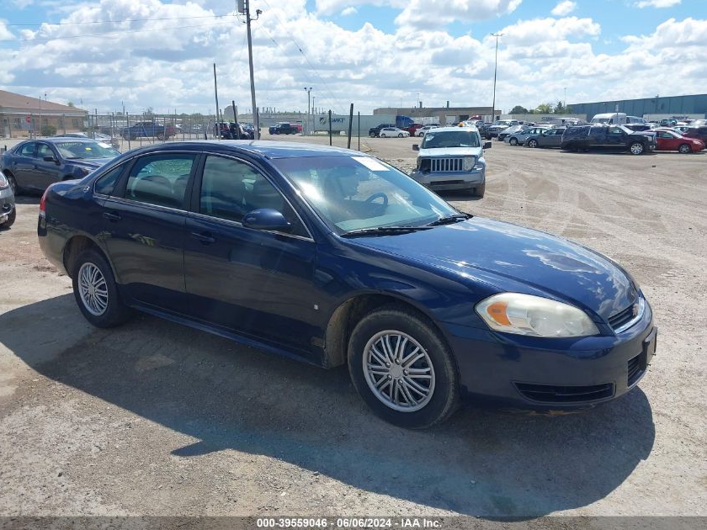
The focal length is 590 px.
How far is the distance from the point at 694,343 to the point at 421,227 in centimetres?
268

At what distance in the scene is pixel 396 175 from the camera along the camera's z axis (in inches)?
203

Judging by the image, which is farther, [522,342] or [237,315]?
[237,315]

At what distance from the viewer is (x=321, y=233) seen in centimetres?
389

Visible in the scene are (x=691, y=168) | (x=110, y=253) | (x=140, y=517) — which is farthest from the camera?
(x=691, y=168)

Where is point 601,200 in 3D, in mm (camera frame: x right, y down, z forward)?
(6047, -1571, 14464)

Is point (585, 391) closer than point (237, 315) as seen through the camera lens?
Yes

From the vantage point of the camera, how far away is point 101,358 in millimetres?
4808

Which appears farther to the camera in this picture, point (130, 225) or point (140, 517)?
point (130, 225)

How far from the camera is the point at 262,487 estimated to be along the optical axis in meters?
3.13

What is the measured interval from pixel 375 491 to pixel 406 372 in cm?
77

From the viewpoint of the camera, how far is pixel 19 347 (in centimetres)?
510

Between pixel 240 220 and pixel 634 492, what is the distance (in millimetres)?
2997

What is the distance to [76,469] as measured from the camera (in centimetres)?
331

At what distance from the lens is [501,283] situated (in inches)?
133

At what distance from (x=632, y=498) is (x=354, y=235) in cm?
219

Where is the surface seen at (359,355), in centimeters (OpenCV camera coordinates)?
(4, 58, 379)

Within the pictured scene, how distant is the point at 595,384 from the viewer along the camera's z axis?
3283 millimetres

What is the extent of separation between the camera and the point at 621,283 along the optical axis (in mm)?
3843

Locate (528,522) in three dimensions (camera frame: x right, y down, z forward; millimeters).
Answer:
(847, 1245, 2863)

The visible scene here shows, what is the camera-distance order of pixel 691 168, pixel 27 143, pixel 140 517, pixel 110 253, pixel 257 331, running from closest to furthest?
1. pixel 140 517
2. pixel 257 331
3. pixel 110 253
4. pixel 27 143
5. pixel 691 168

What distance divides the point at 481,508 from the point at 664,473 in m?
1.11

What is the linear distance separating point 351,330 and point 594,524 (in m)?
1.81
